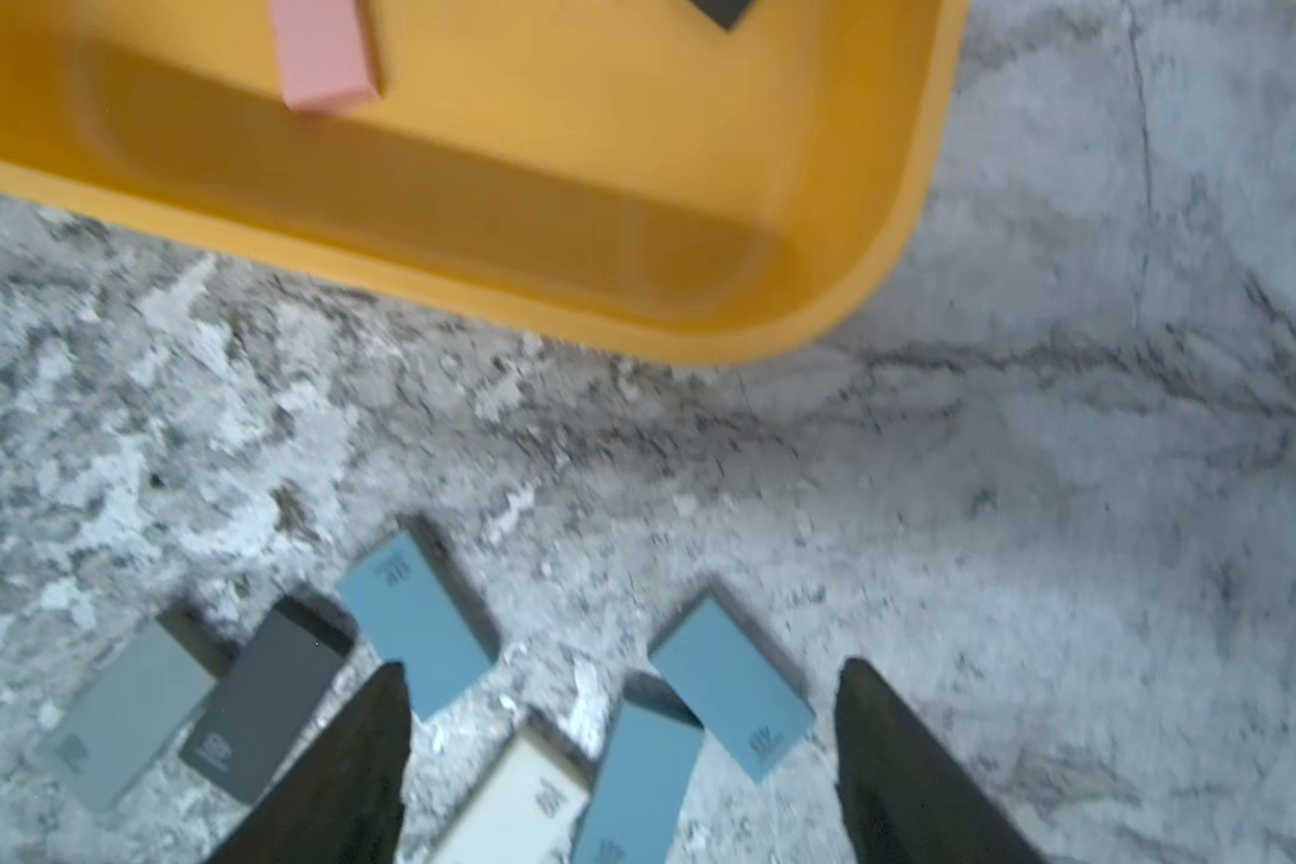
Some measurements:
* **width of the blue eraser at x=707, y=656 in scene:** 2.5 cm.
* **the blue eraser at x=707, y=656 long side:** 4.5 cm.
